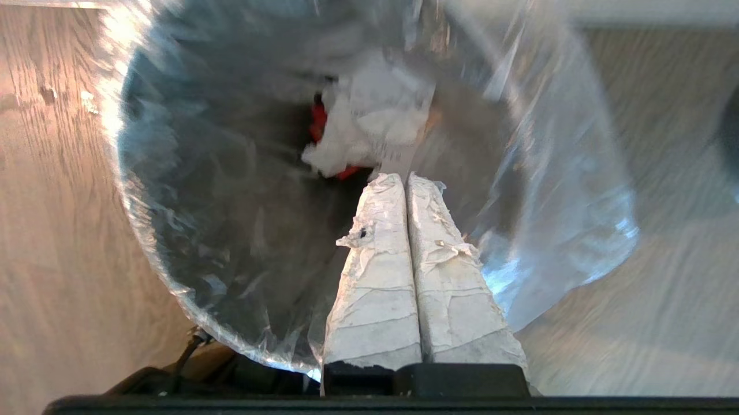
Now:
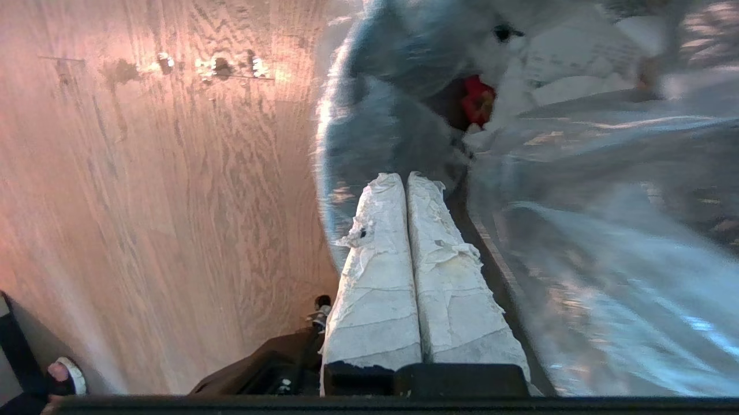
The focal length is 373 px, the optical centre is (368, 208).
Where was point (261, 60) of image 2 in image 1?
hidden
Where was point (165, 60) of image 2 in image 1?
[49, 91]
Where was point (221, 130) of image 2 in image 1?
[109, 159]
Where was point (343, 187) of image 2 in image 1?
[137, 178]
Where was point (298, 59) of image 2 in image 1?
hidden
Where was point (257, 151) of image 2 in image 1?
hidden
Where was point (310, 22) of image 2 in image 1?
hidden
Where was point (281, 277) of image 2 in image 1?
[175, 303]
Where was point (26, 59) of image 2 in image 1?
out of view
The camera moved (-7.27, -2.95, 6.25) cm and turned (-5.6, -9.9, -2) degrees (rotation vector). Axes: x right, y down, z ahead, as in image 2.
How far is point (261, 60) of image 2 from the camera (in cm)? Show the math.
Same point in image 1: hidden, so can't triangulate
Estimated depth ≈ 48.0 cm
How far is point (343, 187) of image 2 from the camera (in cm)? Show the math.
Same point in image 1: (137, 178)
Lens distortion: small
Corrected for the turn = (137, 178) rotated by (5.6, 9.9, 2) degrees = (218, 139)
Disparity in x = 218 - 343 = -125 px
Pixels from centre = 218 - 368 = -150 px
Depth = (focal length · move right - pixels from centre · move ahead) / disparity = (373 · (-7.27) - (-150) · 6.25) / (-125) = (-2711.71 - (-937.5)) / (-125) = -1774.21 / (-125) = 14.2 cm
